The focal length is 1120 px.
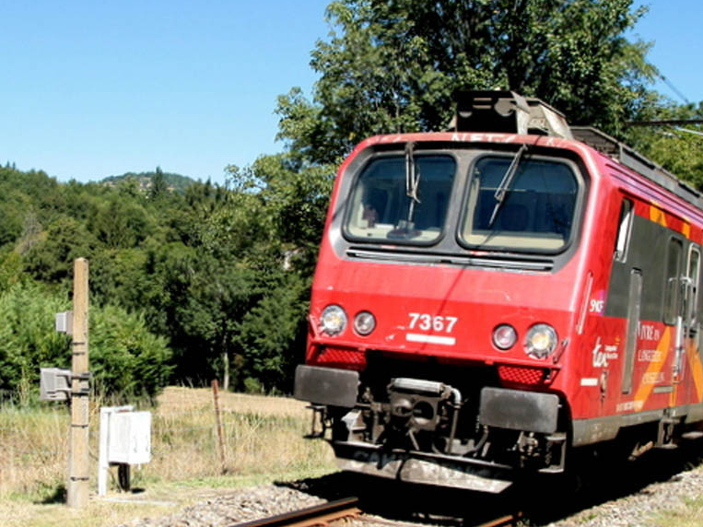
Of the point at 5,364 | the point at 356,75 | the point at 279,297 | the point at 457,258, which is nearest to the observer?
the point at 457,258

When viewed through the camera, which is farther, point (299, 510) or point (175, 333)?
point (175, 333)

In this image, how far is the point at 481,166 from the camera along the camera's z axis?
9.69m

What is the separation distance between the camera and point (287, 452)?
15625 mm

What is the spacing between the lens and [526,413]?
8676mm

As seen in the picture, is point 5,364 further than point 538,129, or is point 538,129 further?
point 5,364

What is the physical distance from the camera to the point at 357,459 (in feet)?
31.9

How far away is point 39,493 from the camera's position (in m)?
12.2

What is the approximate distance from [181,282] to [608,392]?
2656 inches

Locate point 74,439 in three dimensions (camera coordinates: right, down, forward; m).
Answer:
(-2.69, 1.71, 11.00)

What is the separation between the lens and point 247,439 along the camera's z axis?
1594cm

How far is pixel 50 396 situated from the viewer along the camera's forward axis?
11020 millimetres

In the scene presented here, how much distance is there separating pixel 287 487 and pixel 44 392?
101 inches

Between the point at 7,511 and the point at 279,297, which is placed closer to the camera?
the point at 7,511

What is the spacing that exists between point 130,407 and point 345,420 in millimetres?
3328

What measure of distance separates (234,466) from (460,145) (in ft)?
21.3

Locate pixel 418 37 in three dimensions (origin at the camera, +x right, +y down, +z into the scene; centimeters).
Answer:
(168, -561, 2787)

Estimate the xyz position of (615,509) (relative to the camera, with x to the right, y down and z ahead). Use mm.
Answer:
(2623, 2455, 10944)

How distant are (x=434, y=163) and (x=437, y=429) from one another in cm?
236

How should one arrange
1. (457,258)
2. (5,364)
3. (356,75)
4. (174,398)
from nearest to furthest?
1. (457,258)
2. (356,75)
3. (5,364)
4. (174,398)

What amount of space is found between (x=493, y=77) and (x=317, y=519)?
19.7 m

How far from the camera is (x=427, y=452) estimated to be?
934 centimetres

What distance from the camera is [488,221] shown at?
31.2 feet
